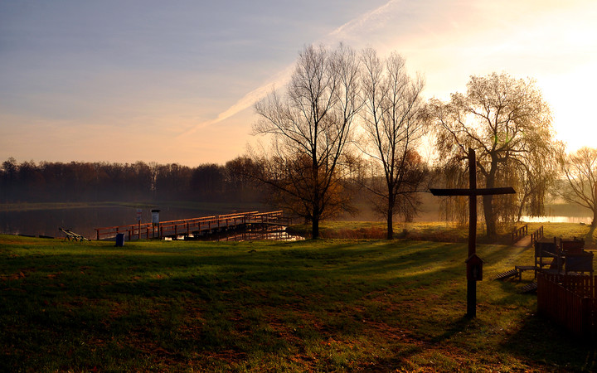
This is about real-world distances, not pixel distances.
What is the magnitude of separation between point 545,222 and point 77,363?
5324 centimetres

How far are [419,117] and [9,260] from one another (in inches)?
1108

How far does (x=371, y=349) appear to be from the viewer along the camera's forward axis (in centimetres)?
825

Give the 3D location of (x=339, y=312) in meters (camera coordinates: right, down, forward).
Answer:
(1.22, 3.77, 10.85)

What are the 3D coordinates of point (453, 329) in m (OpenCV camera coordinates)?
(4.24, 3.92, 9.98)

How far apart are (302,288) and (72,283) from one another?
23.1 ft

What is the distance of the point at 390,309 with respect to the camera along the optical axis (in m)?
11.5

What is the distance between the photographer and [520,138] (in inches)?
1109

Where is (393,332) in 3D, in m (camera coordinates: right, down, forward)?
(2.50, 3.85, 9.57)

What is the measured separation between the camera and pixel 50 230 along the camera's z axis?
47344 millimetres

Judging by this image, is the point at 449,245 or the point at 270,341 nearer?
the point at 270,341

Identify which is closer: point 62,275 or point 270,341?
point 270,341

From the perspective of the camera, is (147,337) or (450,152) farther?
(450,152)

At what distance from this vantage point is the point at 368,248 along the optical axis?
79.3 feet

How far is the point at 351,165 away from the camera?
29656 millimetres

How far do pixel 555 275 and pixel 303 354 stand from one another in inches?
338

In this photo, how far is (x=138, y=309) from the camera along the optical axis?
9.03 m

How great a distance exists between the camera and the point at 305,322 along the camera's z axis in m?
9.74

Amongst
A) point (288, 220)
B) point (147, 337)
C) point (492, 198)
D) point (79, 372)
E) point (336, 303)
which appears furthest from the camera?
point (288, 220)

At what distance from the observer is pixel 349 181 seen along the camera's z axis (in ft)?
117

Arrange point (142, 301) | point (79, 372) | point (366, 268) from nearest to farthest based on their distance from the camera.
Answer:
1. point (79, 372)
2. point (142, 301)
3. point (366, 268)

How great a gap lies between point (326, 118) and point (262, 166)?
6.46 meters

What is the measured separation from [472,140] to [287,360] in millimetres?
27238
